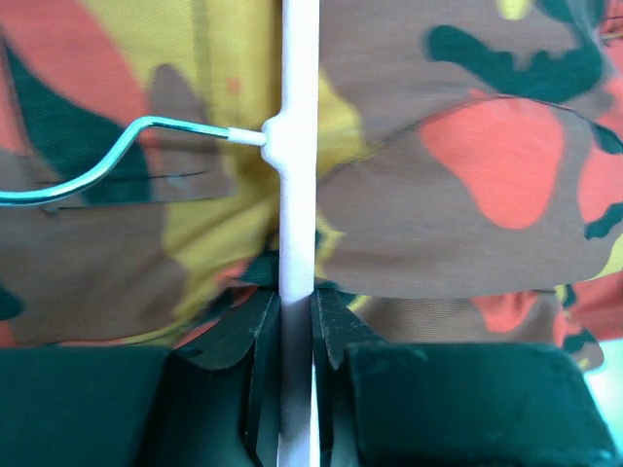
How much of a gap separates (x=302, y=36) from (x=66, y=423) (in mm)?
120

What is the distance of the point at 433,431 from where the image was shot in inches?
1.16

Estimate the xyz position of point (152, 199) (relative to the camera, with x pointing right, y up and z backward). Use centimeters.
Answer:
(-5.3, 1.3, -12.4)

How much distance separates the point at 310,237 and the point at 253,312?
0.111 ft

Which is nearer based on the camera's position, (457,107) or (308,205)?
(308,205)

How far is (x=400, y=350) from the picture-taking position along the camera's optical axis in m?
0.03

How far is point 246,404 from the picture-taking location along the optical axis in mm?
65

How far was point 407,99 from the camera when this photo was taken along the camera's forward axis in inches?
6.17

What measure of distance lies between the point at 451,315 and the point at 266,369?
4.10 inches

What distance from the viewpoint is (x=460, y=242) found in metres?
0.16

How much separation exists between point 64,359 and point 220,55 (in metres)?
0.12

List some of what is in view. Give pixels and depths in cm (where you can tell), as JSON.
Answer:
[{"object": "metal hook", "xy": [97, 167]}, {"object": "cloth", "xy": [468, 185], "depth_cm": 16.5}]

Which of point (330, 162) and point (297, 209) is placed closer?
point (297, 209)

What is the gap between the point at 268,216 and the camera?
0.436 feet

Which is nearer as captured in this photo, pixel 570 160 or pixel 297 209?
pixel 297 209

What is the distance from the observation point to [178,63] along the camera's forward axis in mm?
123

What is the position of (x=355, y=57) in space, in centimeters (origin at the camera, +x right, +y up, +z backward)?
(1.6, 7.2, -15.0)

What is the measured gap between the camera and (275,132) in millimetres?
119
